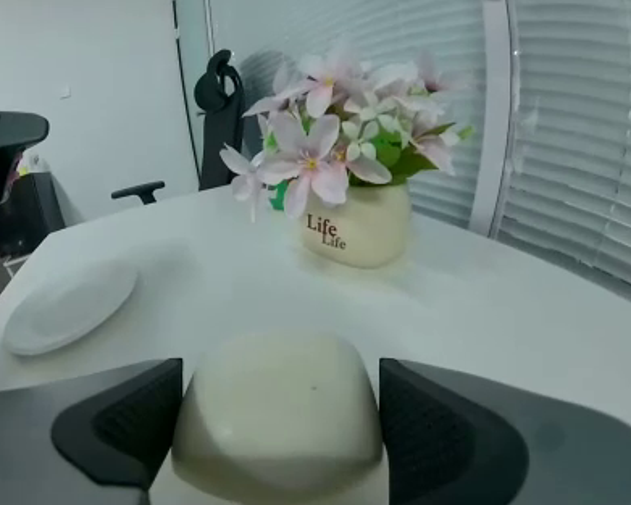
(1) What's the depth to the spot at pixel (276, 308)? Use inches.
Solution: 7.5 in
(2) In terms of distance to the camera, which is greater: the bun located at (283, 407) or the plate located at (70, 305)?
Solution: the plate
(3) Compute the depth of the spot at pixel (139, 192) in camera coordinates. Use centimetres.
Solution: 89.7 cm
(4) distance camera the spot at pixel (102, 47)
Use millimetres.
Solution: 1013 mm
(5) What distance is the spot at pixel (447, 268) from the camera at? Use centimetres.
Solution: 23.4 cm
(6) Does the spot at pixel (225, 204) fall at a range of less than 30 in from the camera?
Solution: yes
